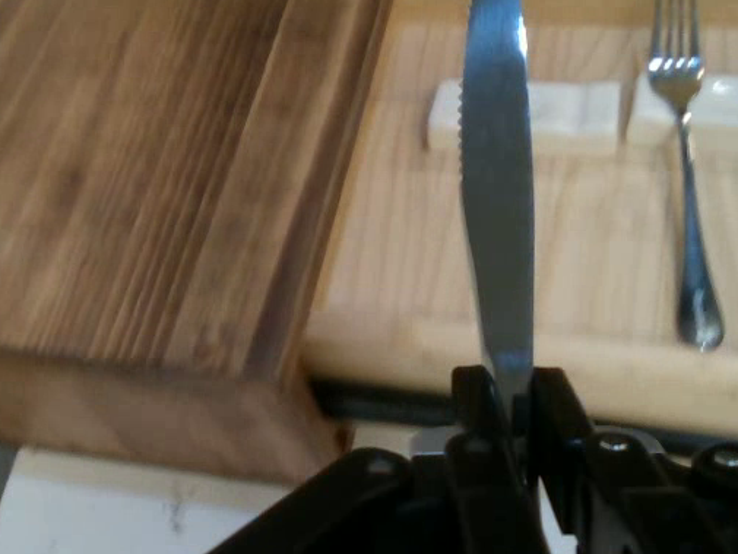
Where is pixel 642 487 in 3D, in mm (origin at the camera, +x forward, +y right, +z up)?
(123, 37, -29)

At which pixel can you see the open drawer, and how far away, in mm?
(614, 281), 467 mm

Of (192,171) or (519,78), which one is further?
(192,171)

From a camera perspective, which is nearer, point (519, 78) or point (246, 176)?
point (519, 78)

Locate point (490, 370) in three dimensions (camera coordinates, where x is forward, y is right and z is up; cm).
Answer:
(17.5, 2.4, -1.9)

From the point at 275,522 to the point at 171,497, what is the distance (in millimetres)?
362

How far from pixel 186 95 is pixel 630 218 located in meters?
0.244

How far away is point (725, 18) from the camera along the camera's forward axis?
1.752 feet

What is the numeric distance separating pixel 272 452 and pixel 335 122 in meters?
0.155

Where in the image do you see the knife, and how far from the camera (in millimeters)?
[499,192], 168 millimeters

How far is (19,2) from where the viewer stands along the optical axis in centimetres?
48.7

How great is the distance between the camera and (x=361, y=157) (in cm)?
53.7

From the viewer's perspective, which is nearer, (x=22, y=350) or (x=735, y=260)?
(x=22, y=350)

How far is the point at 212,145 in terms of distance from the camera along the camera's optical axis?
40.8 cm

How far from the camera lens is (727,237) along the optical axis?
1.542 ft

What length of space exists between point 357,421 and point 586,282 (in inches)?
6.10

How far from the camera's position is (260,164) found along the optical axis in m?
0.398

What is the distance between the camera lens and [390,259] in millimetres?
499

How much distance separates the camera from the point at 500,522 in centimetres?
10.9
